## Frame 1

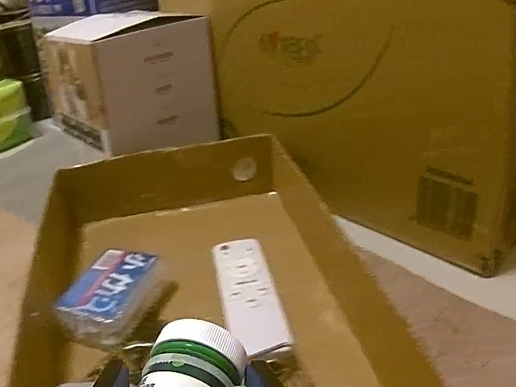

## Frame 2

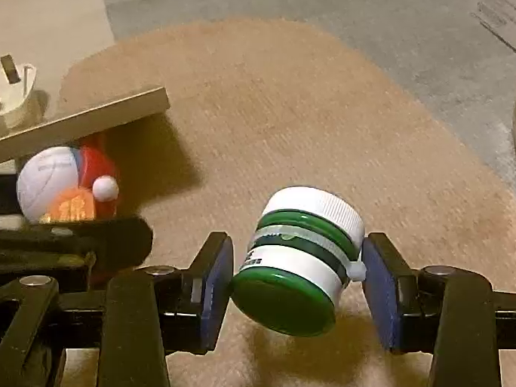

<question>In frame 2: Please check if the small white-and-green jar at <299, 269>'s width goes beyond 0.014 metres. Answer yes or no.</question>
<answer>Yes</answer>
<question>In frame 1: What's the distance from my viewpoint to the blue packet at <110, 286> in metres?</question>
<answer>0.360</answer>
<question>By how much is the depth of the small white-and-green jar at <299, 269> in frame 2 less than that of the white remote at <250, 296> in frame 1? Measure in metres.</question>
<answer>0.229</answer>
